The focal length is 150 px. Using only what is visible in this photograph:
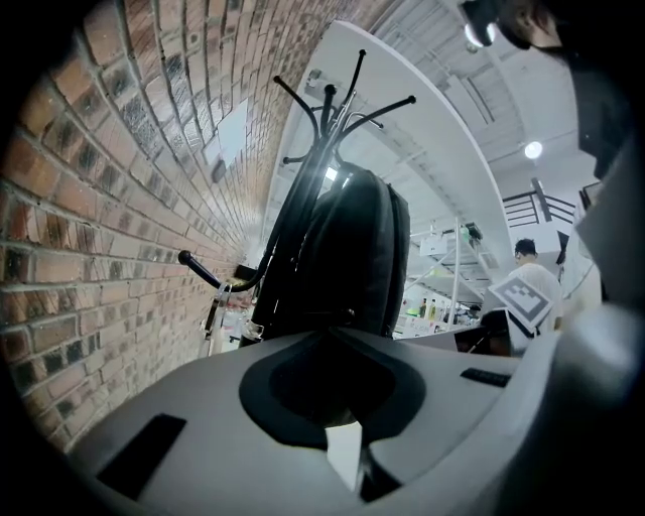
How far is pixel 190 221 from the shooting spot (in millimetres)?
516

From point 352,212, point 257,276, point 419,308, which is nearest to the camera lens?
point 352,212

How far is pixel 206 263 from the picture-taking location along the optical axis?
2.886 feet

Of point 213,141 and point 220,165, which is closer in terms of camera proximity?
point 213,141

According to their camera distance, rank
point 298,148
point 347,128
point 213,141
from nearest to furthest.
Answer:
point 347,128
point 213,141
point 298,148

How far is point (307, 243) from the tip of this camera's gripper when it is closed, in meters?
0.15

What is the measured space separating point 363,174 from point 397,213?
0.07 meters

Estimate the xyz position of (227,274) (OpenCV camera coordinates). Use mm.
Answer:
(-1197, 217, 1697)

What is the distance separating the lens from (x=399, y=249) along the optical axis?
0.598 ft

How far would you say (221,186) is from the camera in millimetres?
669

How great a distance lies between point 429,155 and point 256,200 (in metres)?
2.21

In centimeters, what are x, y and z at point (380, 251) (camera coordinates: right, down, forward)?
(6.5, -0.7, 16.9)

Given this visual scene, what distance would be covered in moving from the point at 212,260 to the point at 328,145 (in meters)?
1.13

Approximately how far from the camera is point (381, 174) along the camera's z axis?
6.611 feet

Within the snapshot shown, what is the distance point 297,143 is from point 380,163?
1.21 meters

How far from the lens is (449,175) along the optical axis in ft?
5.09

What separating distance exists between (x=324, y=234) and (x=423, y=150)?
6.821 feet

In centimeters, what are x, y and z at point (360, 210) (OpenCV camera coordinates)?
(4.7, -6.1, 18.8)

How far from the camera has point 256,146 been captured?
85.3cm

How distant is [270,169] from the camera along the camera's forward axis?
5.535 ft

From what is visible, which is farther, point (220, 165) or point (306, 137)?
point (306, 137)

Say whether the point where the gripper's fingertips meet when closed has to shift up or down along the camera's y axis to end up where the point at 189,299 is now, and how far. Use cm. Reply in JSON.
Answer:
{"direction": "down", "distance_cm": 21.8}

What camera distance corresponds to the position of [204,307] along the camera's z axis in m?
1.11

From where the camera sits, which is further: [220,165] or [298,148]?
[298,148]

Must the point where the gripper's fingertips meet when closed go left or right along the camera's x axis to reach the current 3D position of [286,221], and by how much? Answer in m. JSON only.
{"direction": "left", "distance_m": 0.069}

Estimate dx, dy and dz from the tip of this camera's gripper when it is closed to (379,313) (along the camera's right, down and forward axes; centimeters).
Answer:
(5.5, 1.1, 5.2)

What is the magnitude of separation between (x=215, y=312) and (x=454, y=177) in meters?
2.61
